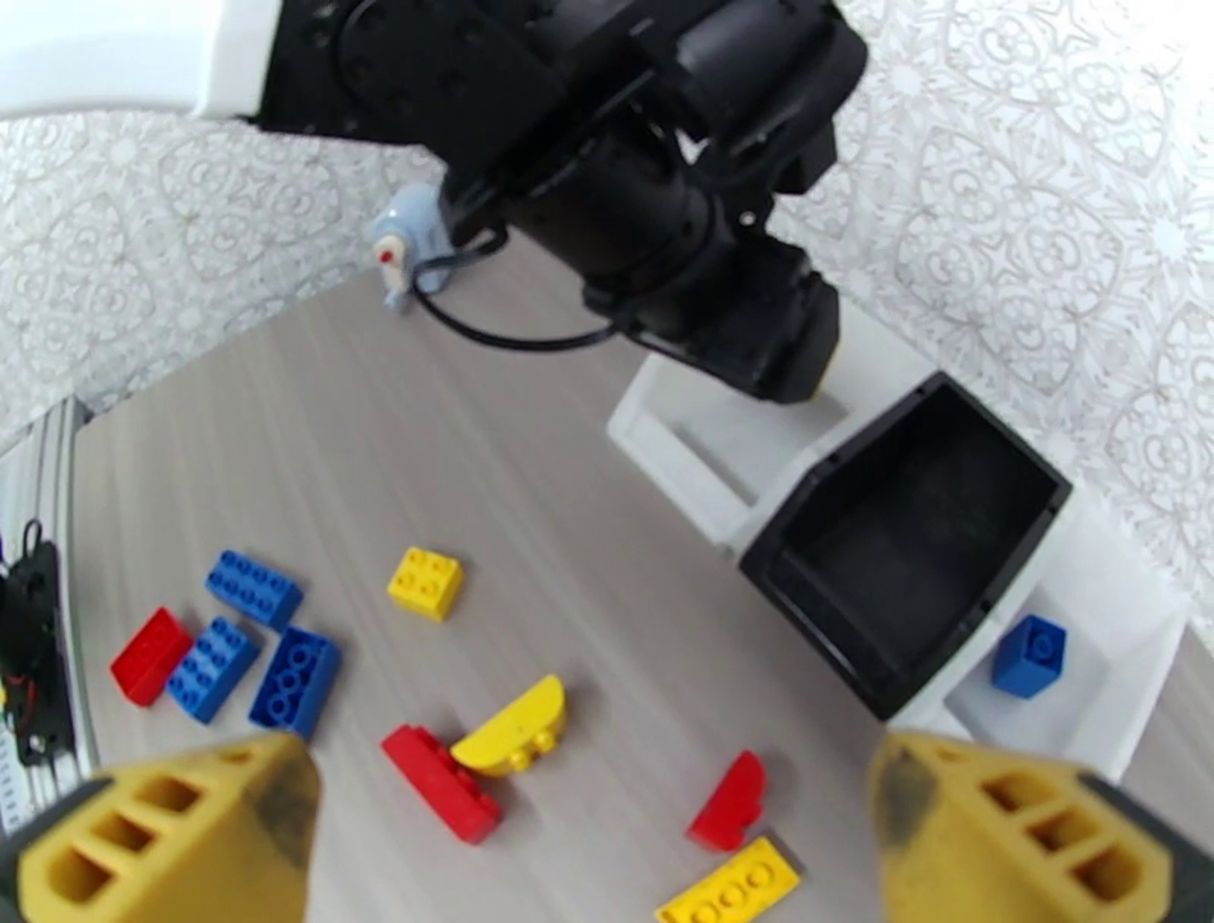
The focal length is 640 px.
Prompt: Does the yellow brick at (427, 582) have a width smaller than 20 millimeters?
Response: no

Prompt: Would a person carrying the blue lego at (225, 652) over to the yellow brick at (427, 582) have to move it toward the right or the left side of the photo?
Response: right

